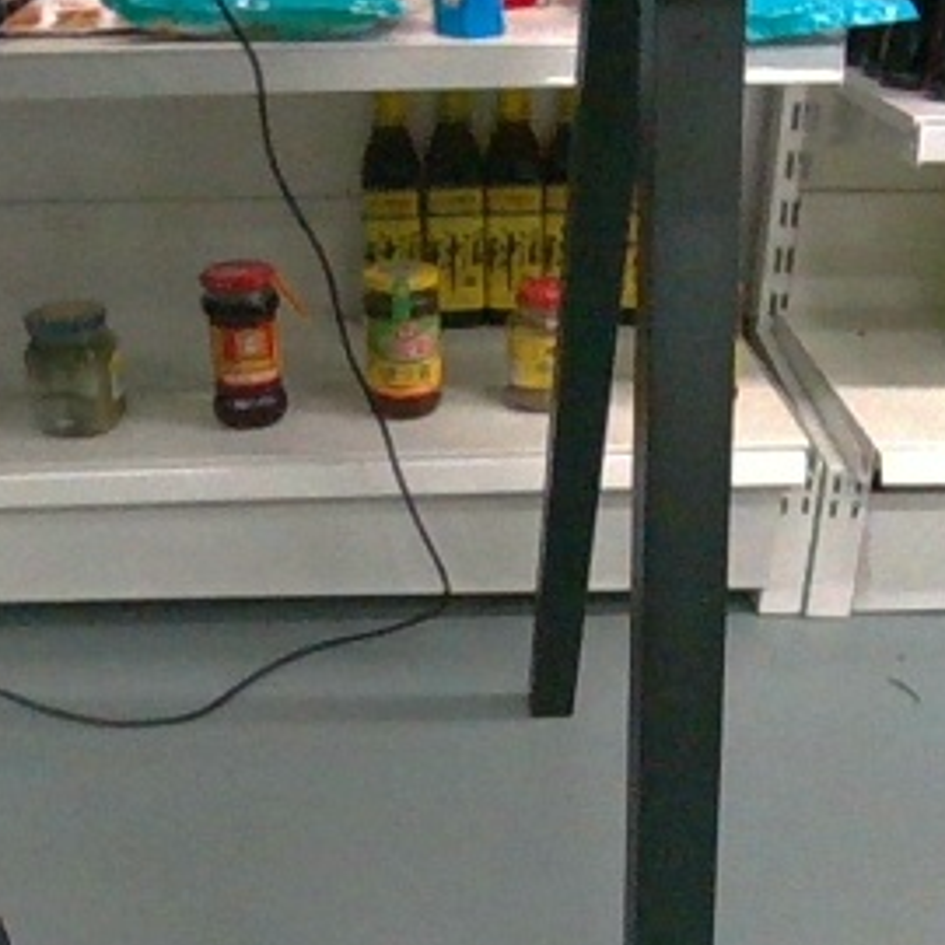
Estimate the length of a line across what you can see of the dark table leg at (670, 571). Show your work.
True size: about 3.8 cm
Endpoints: (635, 571), (726, 573)
Apparent size = sqrt((726 - 635)^2 + (573 - 571)^2) = 91 px
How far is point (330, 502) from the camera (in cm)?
119.4
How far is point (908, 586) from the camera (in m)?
1.280
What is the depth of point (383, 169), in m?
1.386
